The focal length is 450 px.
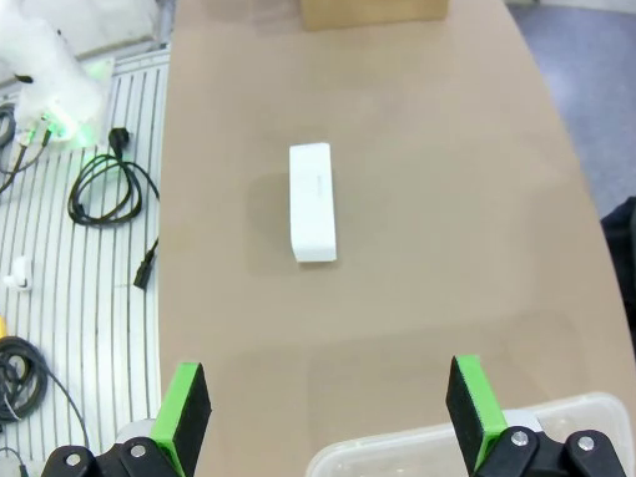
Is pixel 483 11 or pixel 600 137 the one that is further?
pixel 600 137

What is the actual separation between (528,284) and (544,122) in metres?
0.256

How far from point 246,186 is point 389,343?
10.81 inches

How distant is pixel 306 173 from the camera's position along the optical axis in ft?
1.697

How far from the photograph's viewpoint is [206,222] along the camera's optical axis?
0.584 m

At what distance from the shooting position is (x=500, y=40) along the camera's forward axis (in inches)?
26.38

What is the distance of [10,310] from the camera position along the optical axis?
701mm

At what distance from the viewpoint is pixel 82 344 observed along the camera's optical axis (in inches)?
26.43

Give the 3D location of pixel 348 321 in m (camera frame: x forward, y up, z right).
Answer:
(0.524, -0.097, 0.035)

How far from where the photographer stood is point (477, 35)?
675 mm

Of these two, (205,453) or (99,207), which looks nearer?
(205,453)

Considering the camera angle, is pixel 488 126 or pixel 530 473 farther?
pixel 488 126

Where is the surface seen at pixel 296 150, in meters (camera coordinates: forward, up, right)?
(0.533, 0.105, -0.026)

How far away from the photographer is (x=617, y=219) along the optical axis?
722 millimetres

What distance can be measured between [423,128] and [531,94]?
19.6cm

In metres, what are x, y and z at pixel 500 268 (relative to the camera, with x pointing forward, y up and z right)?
(0.532, -0.037, 0.225)

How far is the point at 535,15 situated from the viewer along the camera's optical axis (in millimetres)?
1912

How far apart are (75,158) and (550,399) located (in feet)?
2.938

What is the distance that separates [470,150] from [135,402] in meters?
0.618

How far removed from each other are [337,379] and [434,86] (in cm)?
43.7

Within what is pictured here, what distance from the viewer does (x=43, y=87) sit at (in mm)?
703

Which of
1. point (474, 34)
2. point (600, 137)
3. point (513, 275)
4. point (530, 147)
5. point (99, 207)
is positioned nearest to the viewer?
point (513, 275)

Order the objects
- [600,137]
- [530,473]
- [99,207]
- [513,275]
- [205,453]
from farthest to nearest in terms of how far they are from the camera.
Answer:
[600,137], [99,207], [513,275], [205,453], [530,473]
